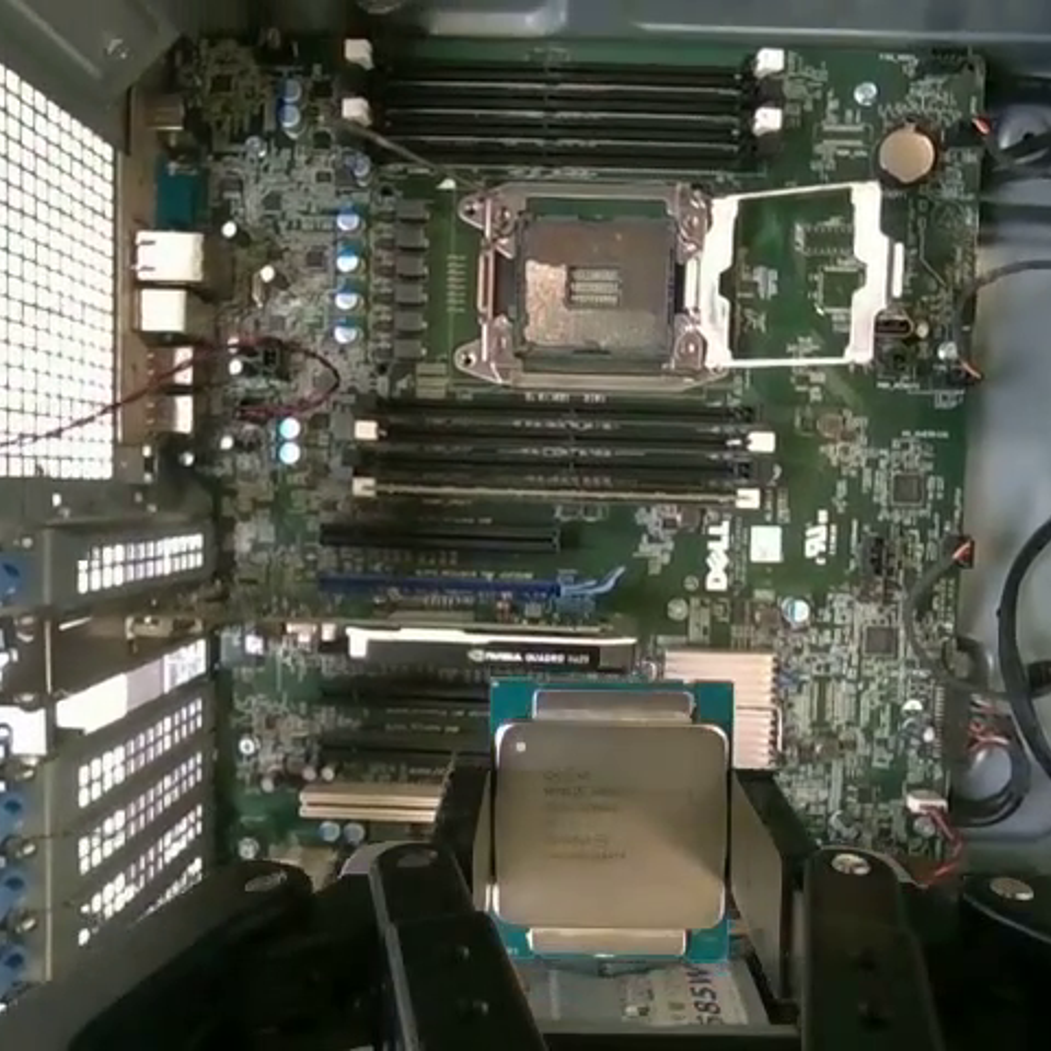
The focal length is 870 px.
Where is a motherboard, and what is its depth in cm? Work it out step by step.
Position in the image: (594, 377)
Opposite edges: (213, 454), (962, 454)
Size in the image = 962 − 213 = 749 px
Physical size ≈ 28.6 cm
Depth = focal length × physical size ÷ size in the image = 870 × 28.6 ÷ 749 = 33.2 cm
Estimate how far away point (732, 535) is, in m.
0.331
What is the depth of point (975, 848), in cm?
34.3
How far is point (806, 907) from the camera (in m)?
0.099
